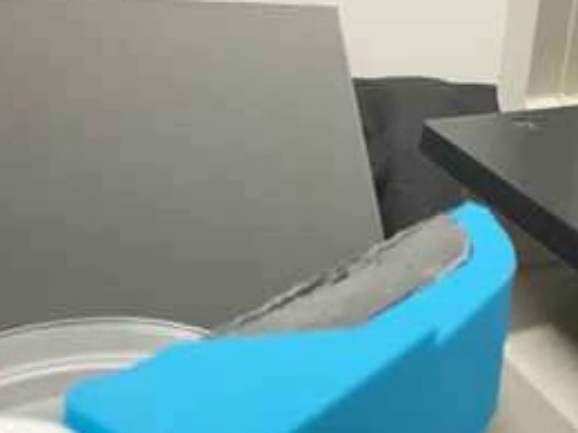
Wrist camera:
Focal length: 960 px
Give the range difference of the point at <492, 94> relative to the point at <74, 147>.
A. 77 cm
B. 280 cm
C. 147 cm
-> A
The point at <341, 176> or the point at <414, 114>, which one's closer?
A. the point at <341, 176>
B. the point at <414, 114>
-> A
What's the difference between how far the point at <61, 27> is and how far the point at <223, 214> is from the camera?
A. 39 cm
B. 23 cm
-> B
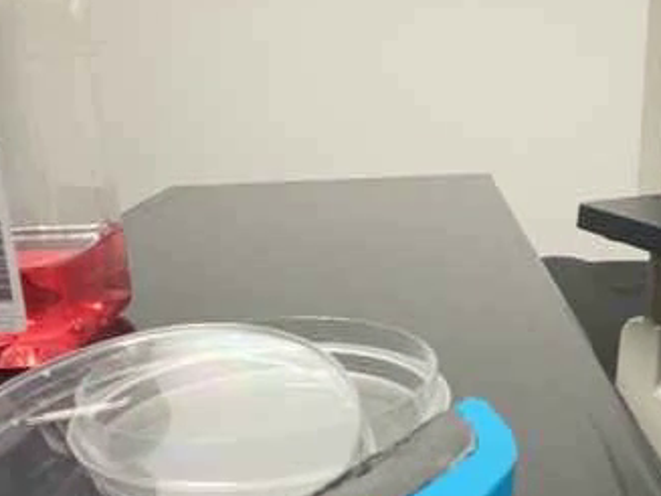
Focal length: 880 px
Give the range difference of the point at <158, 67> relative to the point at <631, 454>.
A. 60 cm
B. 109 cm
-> B
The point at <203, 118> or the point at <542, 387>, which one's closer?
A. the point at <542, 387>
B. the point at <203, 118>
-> A
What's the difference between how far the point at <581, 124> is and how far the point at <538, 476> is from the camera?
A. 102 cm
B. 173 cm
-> A
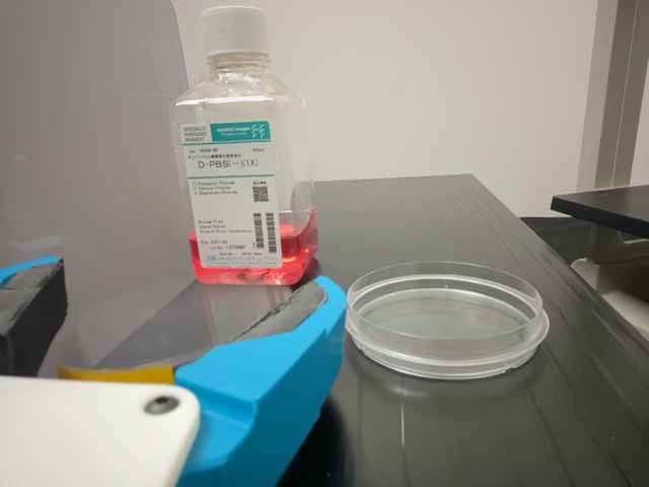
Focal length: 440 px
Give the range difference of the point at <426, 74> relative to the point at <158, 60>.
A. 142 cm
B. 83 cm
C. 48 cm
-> B
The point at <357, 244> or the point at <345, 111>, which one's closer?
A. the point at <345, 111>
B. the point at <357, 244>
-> B
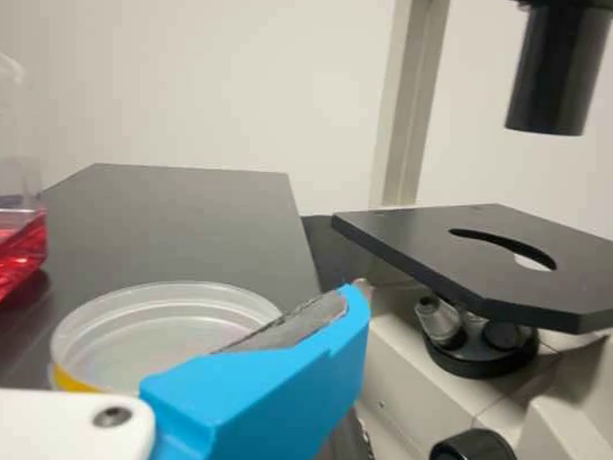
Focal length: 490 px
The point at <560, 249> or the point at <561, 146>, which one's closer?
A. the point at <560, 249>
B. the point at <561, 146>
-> A
